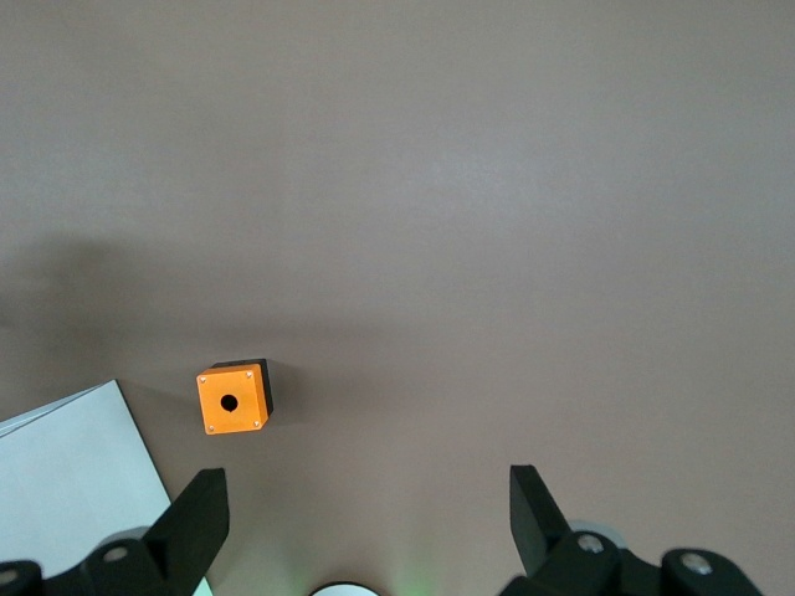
### 0.06 metres: is the orange box wider than that? (Y/N)
Y.

### Estimate how far from the lens the orange box is.
Around 0.597 metres.

